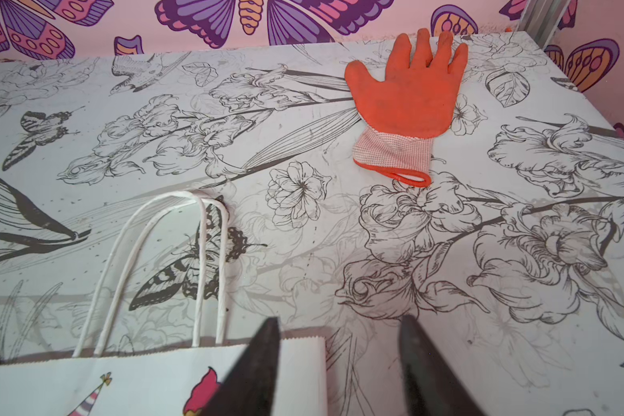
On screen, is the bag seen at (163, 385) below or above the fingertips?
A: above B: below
B
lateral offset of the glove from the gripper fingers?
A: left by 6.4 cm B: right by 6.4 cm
B
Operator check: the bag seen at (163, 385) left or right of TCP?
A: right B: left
B
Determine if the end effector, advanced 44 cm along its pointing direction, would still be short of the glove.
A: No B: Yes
A
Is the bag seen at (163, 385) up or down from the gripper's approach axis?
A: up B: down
B
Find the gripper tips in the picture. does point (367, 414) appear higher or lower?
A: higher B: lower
B
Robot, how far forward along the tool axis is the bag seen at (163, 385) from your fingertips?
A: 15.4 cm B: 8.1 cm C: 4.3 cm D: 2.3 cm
D
